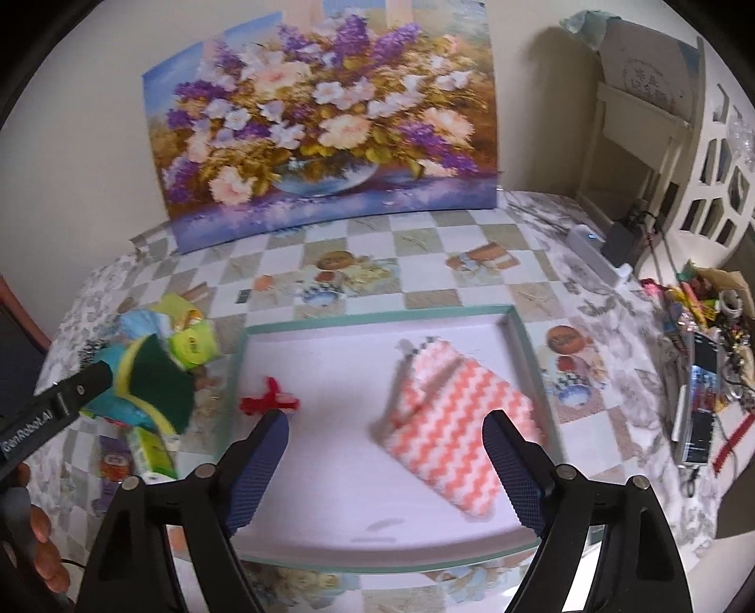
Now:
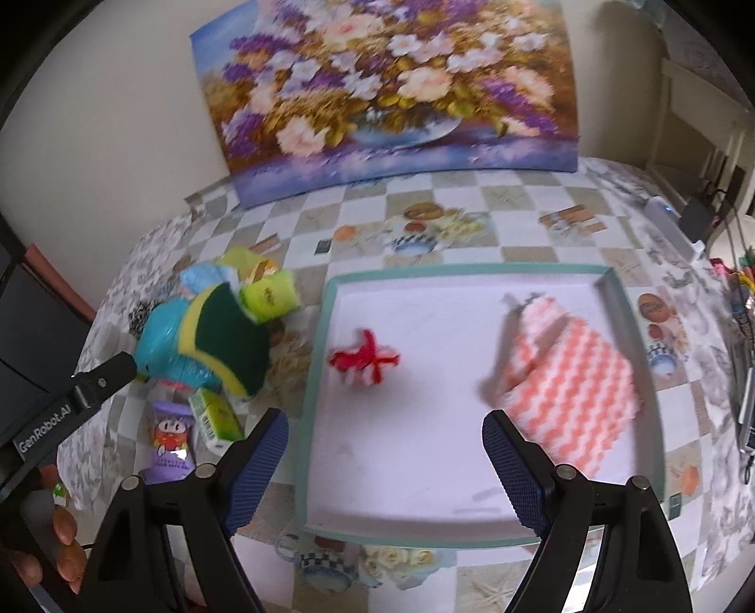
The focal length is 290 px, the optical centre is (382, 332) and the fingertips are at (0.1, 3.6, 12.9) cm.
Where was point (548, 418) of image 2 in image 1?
[429, 458]
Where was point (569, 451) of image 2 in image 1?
[456, 488]
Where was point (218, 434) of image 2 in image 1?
[152, 468]
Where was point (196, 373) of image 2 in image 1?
[133, 413]
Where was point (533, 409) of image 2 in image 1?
[414, 450]
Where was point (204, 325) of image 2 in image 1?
[137, 371]
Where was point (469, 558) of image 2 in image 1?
[372, 582]
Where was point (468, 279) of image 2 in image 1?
[365, 328]
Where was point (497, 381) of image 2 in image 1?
[385, 423]
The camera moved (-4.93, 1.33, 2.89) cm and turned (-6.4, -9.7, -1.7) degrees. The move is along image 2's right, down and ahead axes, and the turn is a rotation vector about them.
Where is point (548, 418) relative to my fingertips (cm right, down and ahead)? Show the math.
In image 1: (429, 458)
Lens distortion: too large to triangulate
Depth ≈ 17.4 cm
Right of the camera ≈ 11.7 cm
Down from the camera ≈ 6.1 cm
From the fingertips = (right, down, depth) − fingertips = (11.7, 6.1, 17.4) − (0.1, 3.6, 12.9) = (11.6, 2.5, 4.5) cm
Is that point where the fingertips would close? no
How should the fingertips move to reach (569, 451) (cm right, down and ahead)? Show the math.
In image 1: (456, 488)
Lens distortion: too large to triangulate
Depth ≈ 16.3 cm
Right of the camera ≈ 13.4 cm
Down from the camera ≈ 8.6 cm
From the fingertips = (right, down, depth) − fingertips = (13.4, 8.6, 16.3) − (0.1, 3.6, 12.9) = (13.3, 5.0, 3.4) cm
Is that point where the fingertips would close? no
